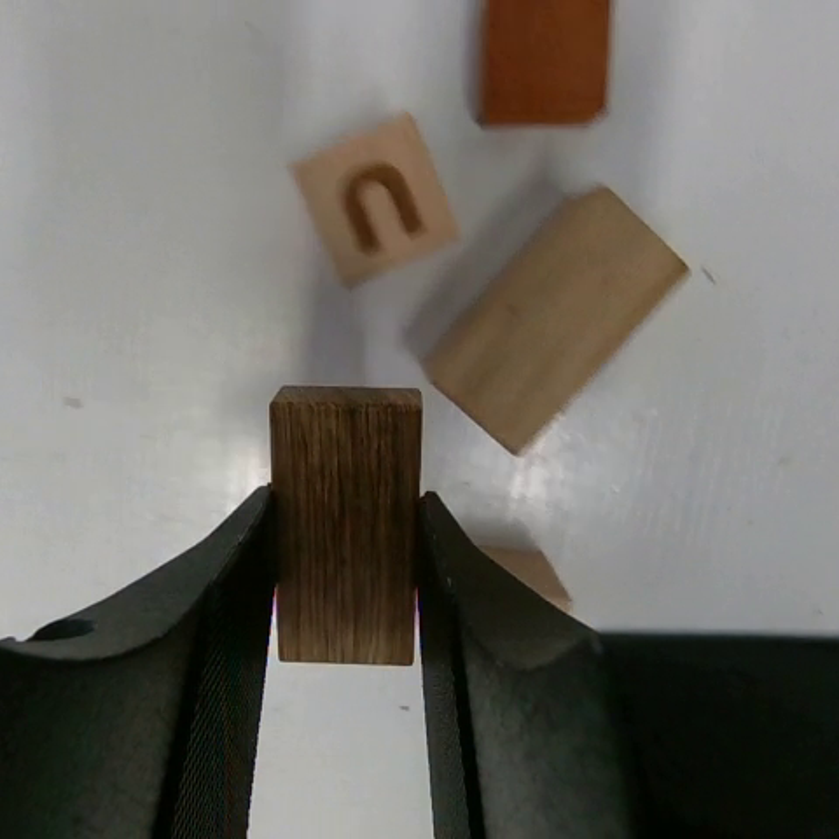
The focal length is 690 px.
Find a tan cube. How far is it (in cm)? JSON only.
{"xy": [374, 196], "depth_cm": 15.3}
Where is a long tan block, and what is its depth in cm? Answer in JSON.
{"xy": [553, 315], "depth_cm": 15.8}
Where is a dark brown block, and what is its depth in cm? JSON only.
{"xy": [346, 462], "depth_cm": 13.4}
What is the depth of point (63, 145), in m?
0.178
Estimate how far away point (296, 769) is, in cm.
21.6
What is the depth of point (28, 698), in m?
0.047
